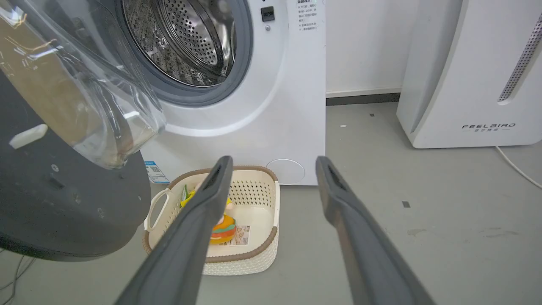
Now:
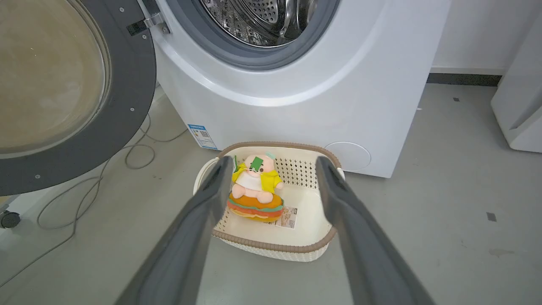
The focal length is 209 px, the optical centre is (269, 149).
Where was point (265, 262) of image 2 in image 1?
[224, 281]
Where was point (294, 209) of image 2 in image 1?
[247, 227]
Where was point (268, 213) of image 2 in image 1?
[221, 233]
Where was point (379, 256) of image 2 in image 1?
on the gripper
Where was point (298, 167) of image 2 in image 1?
[245, 187]
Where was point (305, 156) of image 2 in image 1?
[251, 176]
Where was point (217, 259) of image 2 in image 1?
hidden
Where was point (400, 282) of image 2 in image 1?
on the gripper
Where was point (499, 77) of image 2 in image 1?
[399, 93]
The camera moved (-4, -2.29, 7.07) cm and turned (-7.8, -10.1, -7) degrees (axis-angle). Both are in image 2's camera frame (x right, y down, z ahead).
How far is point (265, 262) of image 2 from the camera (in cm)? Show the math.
Match in image 1: (224, 281)
Lens distortion: small
Without the rotation = (224, 281) rotated by (7.8, 10.1, 7) degrees = (251, 238)
Shift in y = 238 − 262 = -24 px
Pixels from centre = 238 − 149 = 89 px
Depth = (focal length × move down − pixels from centre × move ahead) / shift = (209 × (-2.29) − 89 × 7.07) / (-24) = (-478.61 − 629.23) / (-24) = -1107.84 / (-24) = 46.2 cm
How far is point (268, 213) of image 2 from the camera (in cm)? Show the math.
Match in image 1: (221, 233)
Lens distortion: small
Without the rotation = (221, 233) rotated by (7.8, 10.1, 7) degrees = (252, 196)
Shift in y = 196 − 213 = -17 px
Pixels from centre = 196 − 149 = 47 px
Depth = (focal length × move down − pixels from centre × move ahead) / shift = (209 × (-2.29) − 47 × 7.07) / (-17) = (-478.61 − 332.29) / (-17) = -810.9 / (-17) = 47.7 cm
